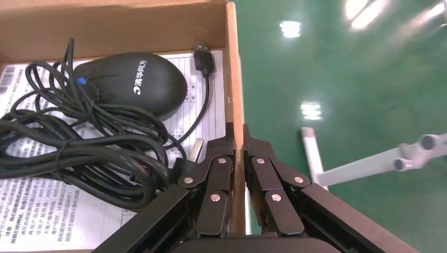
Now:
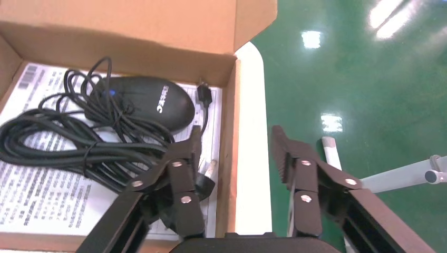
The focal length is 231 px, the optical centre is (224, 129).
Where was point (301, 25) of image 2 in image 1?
[280, 15]
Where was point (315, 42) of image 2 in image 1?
[294, 32]
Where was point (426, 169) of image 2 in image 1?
[395, 157]
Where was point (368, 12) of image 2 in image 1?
[344, 4]
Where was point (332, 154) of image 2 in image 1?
[311, 144]
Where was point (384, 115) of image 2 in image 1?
[359, 104]
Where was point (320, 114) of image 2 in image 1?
[299, 104]
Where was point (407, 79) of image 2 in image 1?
[380, 69]
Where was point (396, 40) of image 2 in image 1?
[369, 31]
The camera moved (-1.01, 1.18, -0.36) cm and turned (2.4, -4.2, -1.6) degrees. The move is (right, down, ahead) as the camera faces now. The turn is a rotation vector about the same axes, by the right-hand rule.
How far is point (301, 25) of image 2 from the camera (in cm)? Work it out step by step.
Match in image 1: (280, 15)
Lens distortion: small
Without the rotation = (280, 15) rotated by (-2.4, 4.2, 1.6) degrees = (300, 26)
Disparity in x = 300 - 301 = -1 px, too small to triangulate
Depth ≈ 125.5 cm
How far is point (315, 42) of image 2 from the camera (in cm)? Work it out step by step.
Match in image 1: (294, 32)
Lens distortion: small
Without the rotation = (294, 32) rotated by (-2.4, 4.2, 1.6) degrees = (314, 43)
Disparity in x = 314 - 315 = -1 px, too small to triangulate
Depth ≈ 123.1 cm
